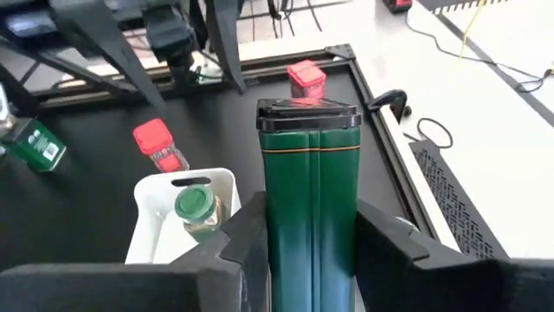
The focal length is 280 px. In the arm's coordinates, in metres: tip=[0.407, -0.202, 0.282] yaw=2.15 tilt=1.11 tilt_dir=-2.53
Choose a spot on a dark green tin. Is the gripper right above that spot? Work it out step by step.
Dark green tin: pixel (309, 187)
Where the gripper would land: (306, 204)
Offset right in the picture ~ 0.000 m
Offset up in the picture ~ -0.011 m (measured in the arm's xy plane; from this camera angle, the point appears above the landing spot)
Picture right, in the arm's axes = (cos(yaw), sin(yaw)) = (cos(2.15), sin(2.15)) = (-0.547, 0.837)
Picture up, in the arm's axes = (-sin(yaw), cos(yaw)) = (-0.837, -0.547)
Move = offset right * picture right + offset up * picture up = 0.000 * (-0.547, 0.837) + (-0.011) * (-0.837, -0.547) = (0.009, 0.006) m
New position = tip + move = (0.407, -0.202) + (0.009, 0.006) = (0.416, -0.196) m
Length of the move = sqrt(0.009**2 + 0.006**2) = 0.011 m
Lined up (within 0.02 m)? 0.011 < 0.02, so yes
